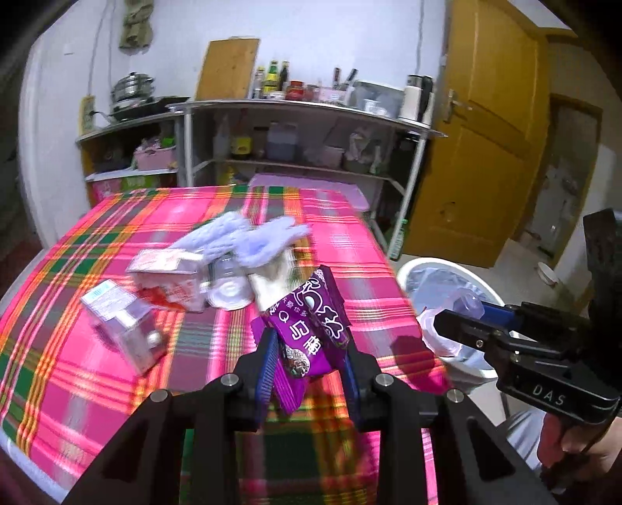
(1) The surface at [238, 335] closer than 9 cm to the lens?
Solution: No
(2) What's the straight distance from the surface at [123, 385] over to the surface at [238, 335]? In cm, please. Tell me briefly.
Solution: ~11.9 cm
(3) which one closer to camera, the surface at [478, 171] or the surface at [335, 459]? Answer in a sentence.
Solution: The surface at [335, 459] sits closer.
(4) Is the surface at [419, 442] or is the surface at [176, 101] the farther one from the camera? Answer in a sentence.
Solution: It's the surface at [176, 101].
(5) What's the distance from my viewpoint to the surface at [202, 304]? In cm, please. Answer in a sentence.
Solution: Its depth is about 21.0 cm.
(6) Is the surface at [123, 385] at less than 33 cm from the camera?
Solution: Yes
